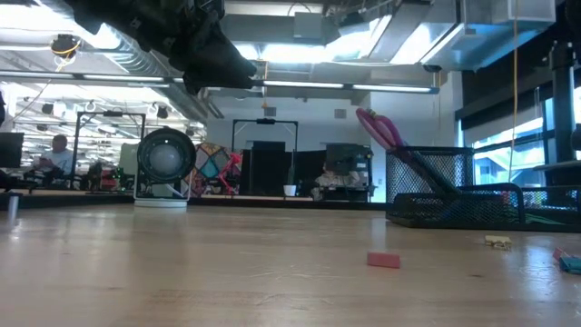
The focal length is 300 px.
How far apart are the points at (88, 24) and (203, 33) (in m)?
0.15
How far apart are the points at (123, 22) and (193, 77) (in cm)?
9.9
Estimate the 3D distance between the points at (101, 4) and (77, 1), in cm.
5.5
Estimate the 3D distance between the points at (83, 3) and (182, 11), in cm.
15.8
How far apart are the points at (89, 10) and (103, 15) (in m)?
0.02
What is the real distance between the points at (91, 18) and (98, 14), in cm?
1.5
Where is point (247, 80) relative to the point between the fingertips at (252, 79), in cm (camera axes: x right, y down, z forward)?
-0.9, -0.3, 1.4
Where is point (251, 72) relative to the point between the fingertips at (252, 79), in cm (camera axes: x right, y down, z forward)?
0.1, -0.3, -1.9
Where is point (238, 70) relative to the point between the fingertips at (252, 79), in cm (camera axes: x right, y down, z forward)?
-1.4, -0.3, -2.6
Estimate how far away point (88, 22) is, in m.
0.35
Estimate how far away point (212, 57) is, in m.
0.34
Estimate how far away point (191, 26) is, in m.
0.32
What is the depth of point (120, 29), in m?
0.36
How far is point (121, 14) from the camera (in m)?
0.34
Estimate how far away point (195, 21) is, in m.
0.32
